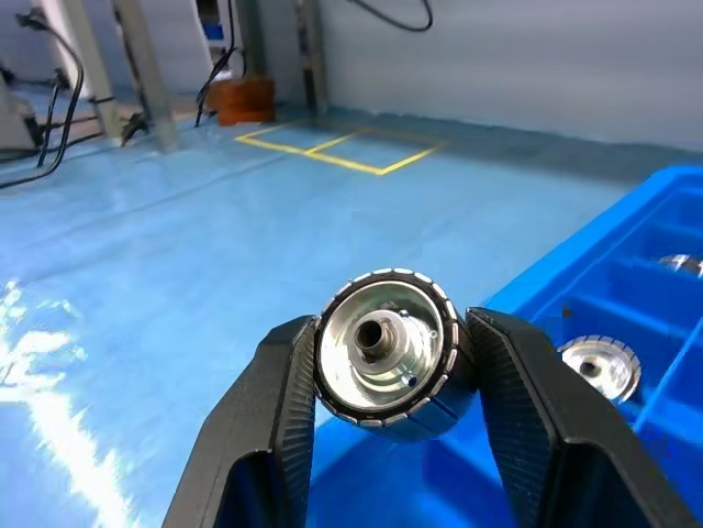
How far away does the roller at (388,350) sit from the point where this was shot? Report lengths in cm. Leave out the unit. 9.5
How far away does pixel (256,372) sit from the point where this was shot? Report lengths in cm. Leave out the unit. 7.8
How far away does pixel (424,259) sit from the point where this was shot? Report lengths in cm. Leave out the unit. 40.4
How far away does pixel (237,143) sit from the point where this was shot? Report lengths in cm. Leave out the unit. 76.6
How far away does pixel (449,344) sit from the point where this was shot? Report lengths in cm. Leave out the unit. 9.0
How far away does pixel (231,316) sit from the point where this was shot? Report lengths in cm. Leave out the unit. 34.1
